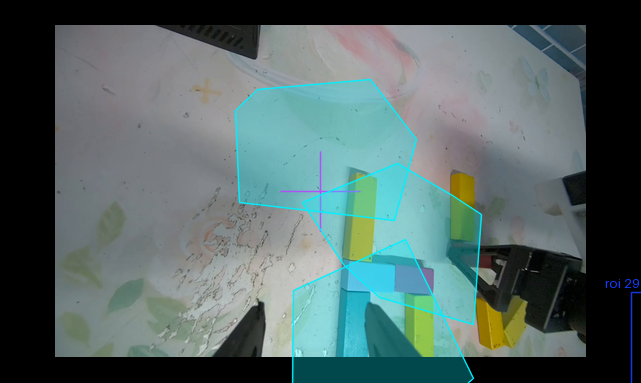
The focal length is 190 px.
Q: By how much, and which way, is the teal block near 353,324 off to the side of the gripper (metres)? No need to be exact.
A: right 0.04 meters
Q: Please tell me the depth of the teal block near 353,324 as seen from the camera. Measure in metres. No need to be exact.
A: 0.19 meters
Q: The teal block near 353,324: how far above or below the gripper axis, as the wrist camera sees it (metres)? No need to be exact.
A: down 0.10 meters
